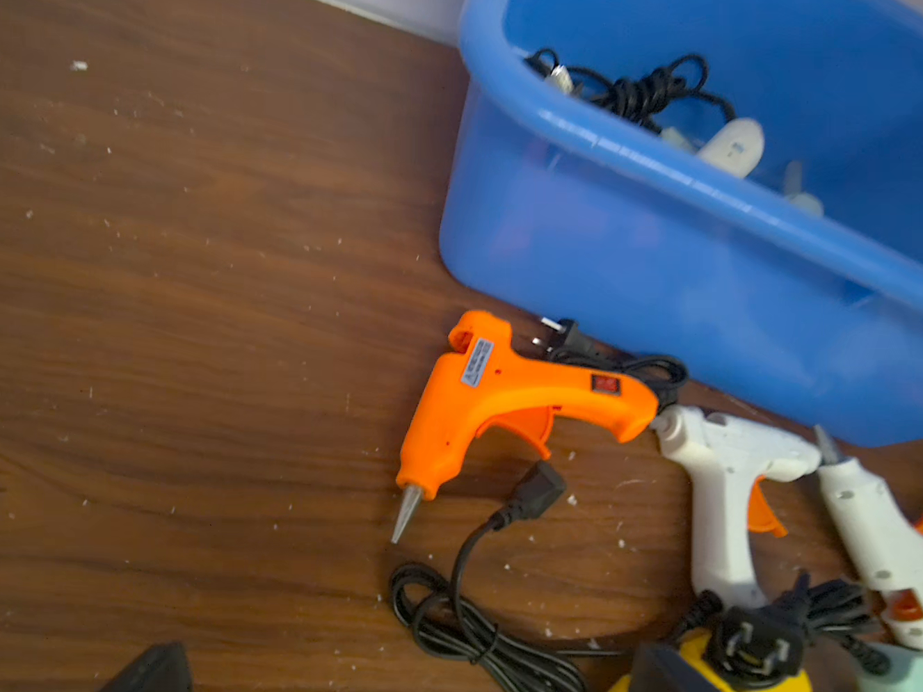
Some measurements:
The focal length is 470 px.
In the photo, is the orange trigger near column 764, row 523 right or left of the orange glue gun near column 490, row 387?
=> right
Can you confirm whether the big white glue gun near column 731, row 451 is to the right of the gripper?
=> yep
Is the orange trigger located up or down from the orange glue gun near column 490, row 387, as seen in the picture?
=> down
